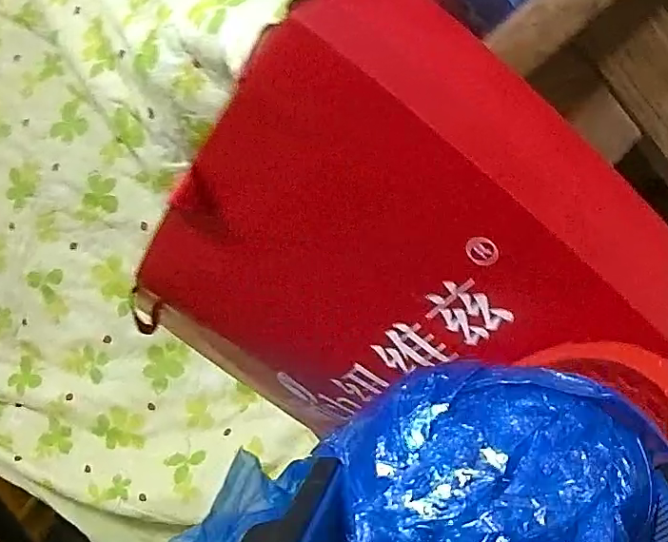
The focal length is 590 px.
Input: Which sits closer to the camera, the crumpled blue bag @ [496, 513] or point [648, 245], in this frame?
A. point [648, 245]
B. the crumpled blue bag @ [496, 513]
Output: B
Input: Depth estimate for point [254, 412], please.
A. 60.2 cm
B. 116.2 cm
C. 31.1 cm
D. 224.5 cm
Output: B
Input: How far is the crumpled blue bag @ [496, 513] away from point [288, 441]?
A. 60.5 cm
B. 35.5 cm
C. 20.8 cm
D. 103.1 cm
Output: D
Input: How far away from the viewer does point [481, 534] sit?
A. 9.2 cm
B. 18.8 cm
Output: A
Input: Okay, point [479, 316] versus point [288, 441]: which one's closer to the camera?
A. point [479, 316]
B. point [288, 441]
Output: A
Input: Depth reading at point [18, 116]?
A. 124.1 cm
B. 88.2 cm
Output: A
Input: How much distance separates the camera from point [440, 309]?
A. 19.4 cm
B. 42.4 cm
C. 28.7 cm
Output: C
